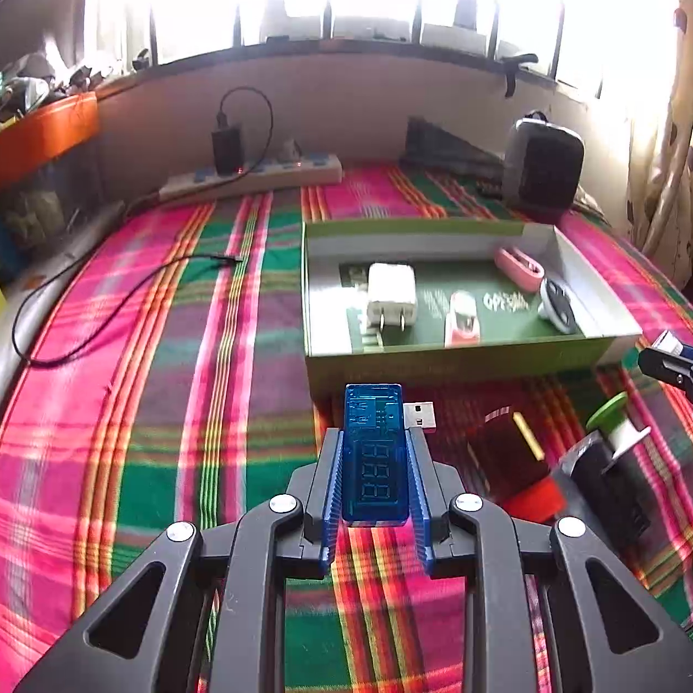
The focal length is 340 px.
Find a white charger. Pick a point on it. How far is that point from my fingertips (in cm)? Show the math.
Where the fingertips would meet: at (370, 439), depth ≈ 13.1 cm
White charger: at (392, 295), depth ≈ 22.0 cm
Ahead = object depth − fingertip depth = 22.0 − 13.1 = 8.9 cm
Right of the fingertips ≈ 1.4 cm
Down from the fingertips ≈ -7.1 cm
Distance = √(ahead² + right² + down²) = √(8.9² + 1.4² + (-7.1)²) = 11.5 cm
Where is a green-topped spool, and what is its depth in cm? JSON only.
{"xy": [614, 418], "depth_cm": 15.8}
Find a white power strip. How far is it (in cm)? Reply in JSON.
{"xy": [256, 179], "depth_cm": 39.1}
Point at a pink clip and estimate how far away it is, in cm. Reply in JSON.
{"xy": [520, 265], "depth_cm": 26.3}
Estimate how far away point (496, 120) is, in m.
0.472
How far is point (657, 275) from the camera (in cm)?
34.5
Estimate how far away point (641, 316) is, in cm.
27.0
